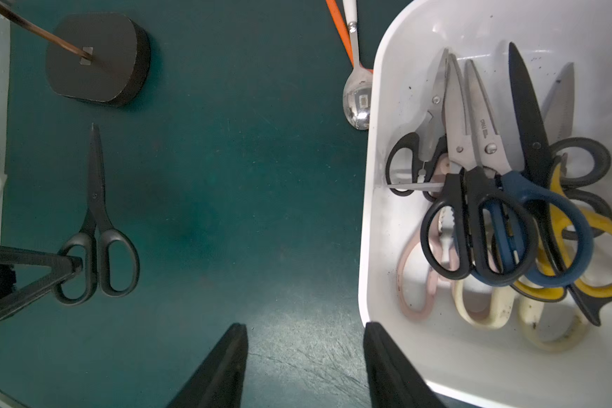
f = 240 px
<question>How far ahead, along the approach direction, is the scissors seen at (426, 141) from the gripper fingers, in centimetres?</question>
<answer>15</answer>
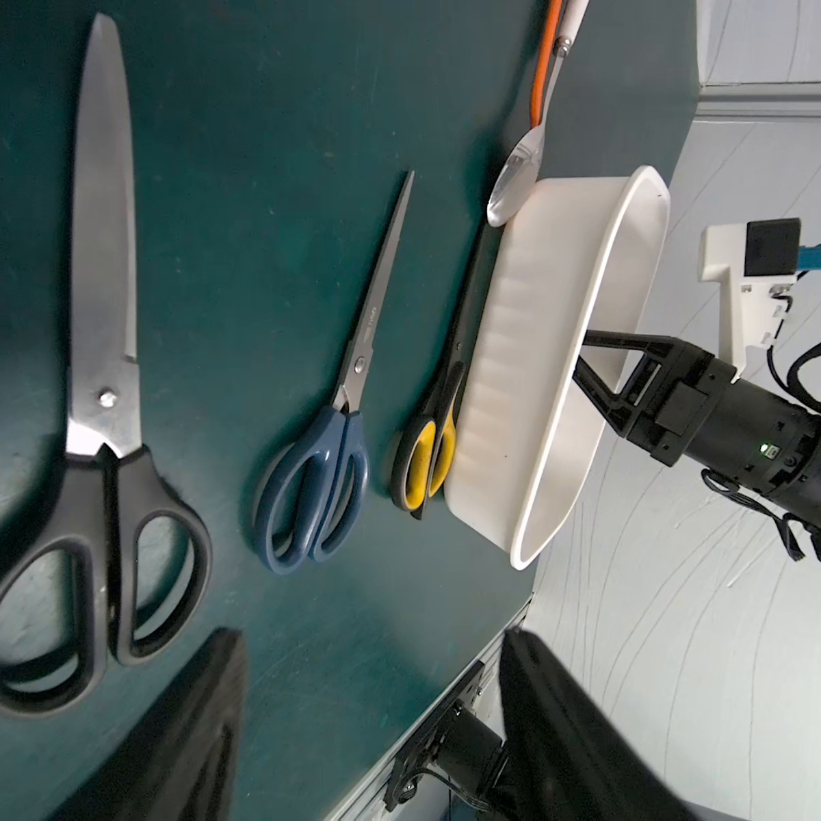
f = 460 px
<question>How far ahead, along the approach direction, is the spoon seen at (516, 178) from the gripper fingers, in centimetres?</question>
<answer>21</answer>
